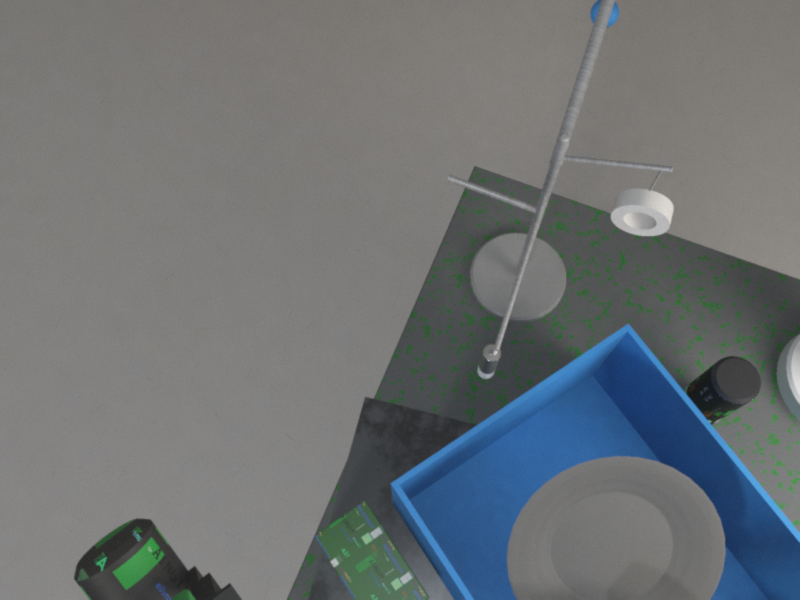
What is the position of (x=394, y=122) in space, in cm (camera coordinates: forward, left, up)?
(197.4, 1.4, 44.2)

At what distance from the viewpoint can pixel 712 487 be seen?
0.859 meters

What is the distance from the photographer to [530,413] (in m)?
0.933

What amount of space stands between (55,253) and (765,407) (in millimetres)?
1545

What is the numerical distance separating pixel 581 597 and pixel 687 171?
1384 millimetres

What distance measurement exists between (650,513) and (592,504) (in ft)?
0.187

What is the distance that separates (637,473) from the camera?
29.30 inches

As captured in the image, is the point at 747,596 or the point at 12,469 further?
the point at 12,469

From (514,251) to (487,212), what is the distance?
0.073m

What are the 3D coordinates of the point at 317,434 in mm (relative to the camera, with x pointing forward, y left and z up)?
(1689, 176, -286)

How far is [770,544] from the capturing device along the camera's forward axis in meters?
0.811

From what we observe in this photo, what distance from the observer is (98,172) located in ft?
6.323

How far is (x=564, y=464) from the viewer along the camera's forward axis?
0.949 metres

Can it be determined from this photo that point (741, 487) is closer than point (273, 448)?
Yes

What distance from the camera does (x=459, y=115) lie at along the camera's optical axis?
198.1 centimetres

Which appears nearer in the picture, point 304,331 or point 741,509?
point 741,509

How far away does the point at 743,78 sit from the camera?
79.36 inches
